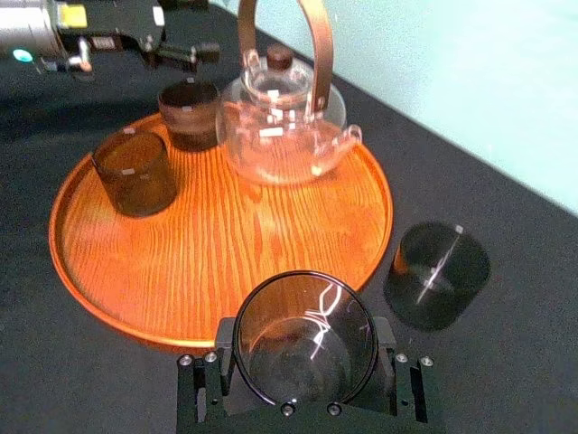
i need the depth for the spot at pixel (247, 205) Approximately 36.9 cm.
In this picture, how far from the camera is the spot at pixel (193, 87)? Approximately 42.5 cm.
Tell me which of the spot at pixel (386, 191) and the spot at pixel (27, 356) sits nearer to the lens. The spot at pixel (27, 356).
Looking at this photo, what's the depth of the spot at pixel (130, 14)? Approximately 35.5 cm.
Need depth of the spot at pixel (362, 195) from the camera. Approximately 38.1 cm.
Is the spot at pixel (506, 229) more than 20 cm from where the picture was taken? Write 1 for yes and 0 for no. 1
Give an estimate of the distance between the spot at pixel (362, 195) and the spot at pixel (247, 205). Approximately 12.2 cm.
